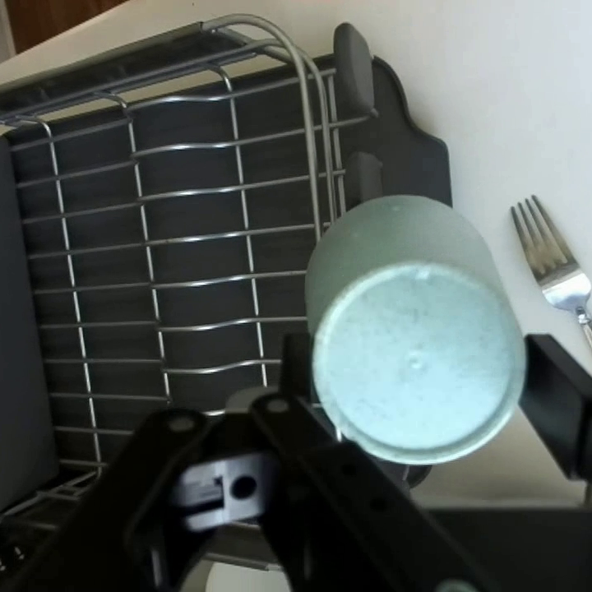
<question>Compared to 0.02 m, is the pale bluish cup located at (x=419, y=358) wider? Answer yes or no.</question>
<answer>Yes</answer>
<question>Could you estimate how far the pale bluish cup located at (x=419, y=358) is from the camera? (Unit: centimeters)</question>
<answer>Around 15 cm.</answer>
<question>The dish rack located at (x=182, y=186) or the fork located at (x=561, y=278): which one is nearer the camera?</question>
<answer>the fork</answer>
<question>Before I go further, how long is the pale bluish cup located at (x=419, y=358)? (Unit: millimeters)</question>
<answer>I'd guess 77 mm.</answer>
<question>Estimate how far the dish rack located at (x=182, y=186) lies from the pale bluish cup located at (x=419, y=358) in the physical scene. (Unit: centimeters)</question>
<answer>~33 cm</answer>
